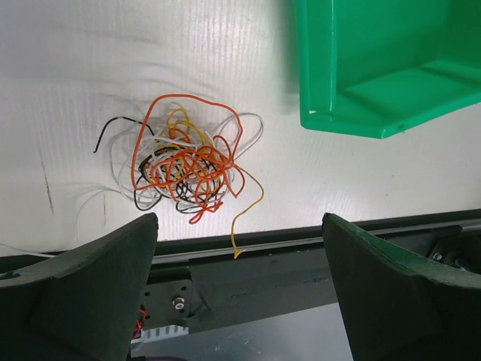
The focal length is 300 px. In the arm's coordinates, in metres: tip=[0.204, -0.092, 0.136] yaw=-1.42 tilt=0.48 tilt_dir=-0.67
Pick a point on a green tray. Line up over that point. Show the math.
Green tray: pixel (388, 65)
Where the gripper would land: (191, 138)
Gap right in the picture ≈ 0.196 m
Gap up in the picture ≈ 0.041 m
Picture right, in the arm's axes = (cos(yaw), sin(yaw)) = (cos(-1.42), sin(-1.42)) = (0.150, -0.989)
Picture up, in the arm's axes = (-sin(yaw), cos(yaw)) = (0.989, 0.150)
Move = gap right * picture right + gap up * picture up = 0.196 * (0.150, -0.989) + 0.041 * (0.989, 0.150) = (0.070, -0.188) m
Goal = tip + move = (0.204, -0.092) + (0.070, -0.188) = (0.274, -0.280) m
Length of the move = sqrt(0.070^2 + (-0.188)^2) = 0.201 m
Already lined up (within 0.02 m)? 0.201 >= 0.02, so no
